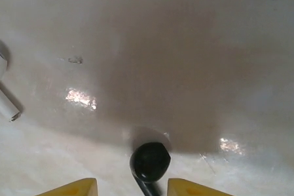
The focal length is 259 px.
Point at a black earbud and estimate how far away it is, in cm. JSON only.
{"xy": [150, 164], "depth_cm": 10.0}
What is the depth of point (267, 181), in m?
0.106
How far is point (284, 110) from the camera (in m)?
0.094
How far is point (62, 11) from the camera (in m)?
0.094
